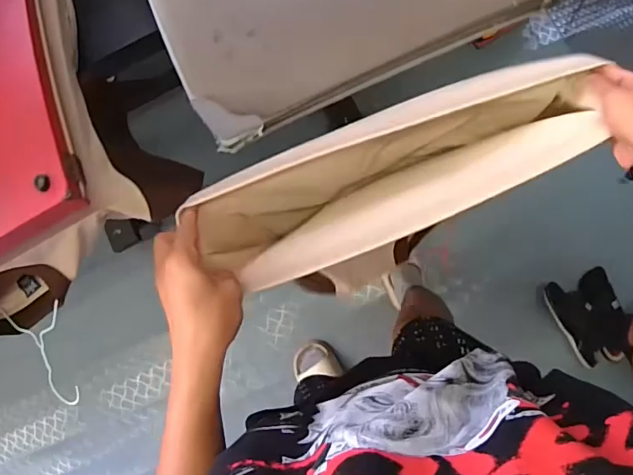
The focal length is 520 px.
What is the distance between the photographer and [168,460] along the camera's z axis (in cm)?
39.0

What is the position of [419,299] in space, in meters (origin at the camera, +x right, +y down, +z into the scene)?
(0.221, 0.137, 1.111)

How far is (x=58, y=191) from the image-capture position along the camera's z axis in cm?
37.9

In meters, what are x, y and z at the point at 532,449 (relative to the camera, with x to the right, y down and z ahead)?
(0.112, 0.121, 0.251)

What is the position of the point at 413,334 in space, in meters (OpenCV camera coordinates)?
(0.141, 0.147, 0.758)

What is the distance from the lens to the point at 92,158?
0.487 m

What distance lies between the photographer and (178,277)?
0.432m

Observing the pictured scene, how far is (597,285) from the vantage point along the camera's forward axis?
4.399 feet

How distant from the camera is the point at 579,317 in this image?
1.297 metres

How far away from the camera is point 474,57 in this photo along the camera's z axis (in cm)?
140.6

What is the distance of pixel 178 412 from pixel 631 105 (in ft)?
1.571

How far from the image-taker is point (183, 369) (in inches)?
16.21

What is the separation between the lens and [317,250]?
18.32 inches
